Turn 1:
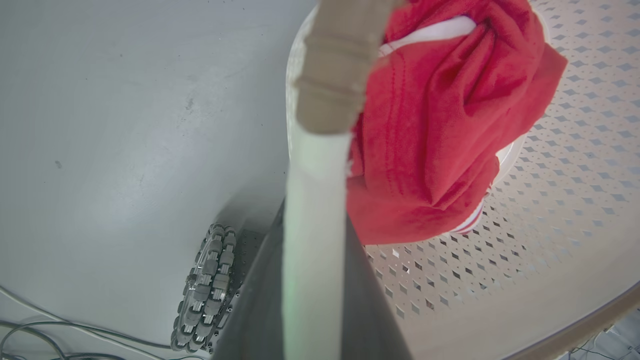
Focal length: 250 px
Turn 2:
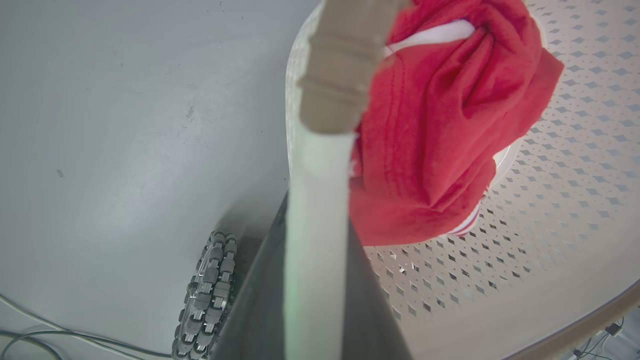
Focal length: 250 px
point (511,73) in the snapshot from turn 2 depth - 132 mm.
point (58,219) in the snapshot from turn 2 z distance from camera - 400 mm.
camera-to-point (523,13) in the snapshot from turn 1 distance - 120 mm.
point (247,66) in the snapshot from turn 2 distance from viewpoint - 379 mm.
